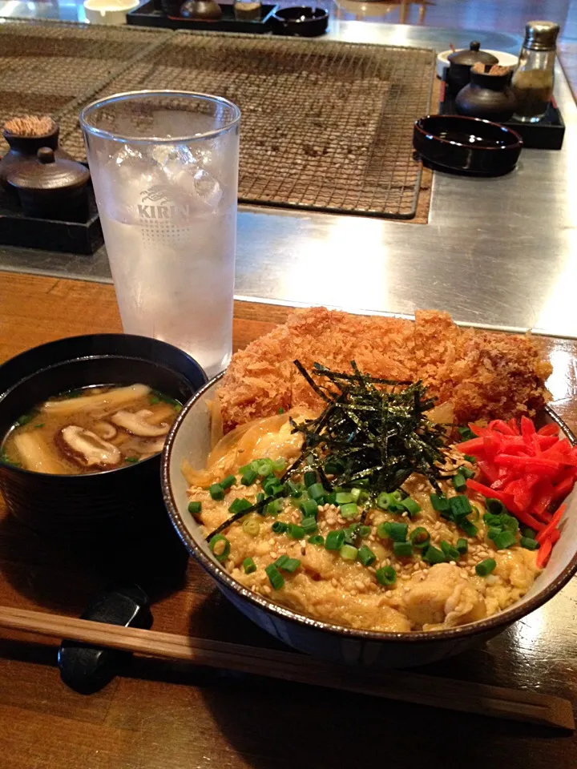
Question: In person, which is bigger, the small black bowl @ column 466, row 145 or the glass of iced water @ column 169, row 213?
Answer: Going with the glass of iced water.

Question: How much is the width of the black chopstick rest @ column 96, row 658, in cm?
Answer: Roughly 2.6 centimetres.

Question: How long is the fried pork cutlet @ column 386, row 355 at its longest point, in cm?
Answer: Estimated 15.1 centimetres.

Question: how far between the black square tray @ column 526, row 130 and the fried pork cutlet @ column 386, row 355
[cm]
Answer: Best guess: 41.2 centimetres.

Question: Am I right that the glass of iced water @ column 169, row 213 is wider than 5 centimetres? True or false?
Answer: true

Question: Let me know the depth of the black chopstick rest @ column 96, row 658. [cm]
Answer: Depth: 38.9 centimetres.

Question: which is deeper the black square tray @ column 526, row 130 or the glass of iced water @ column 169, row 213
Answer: I think the black square tray.

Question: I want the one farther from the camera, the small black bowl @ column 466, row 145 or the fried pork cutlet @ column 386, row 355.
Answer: The farther one is the small black bowl.

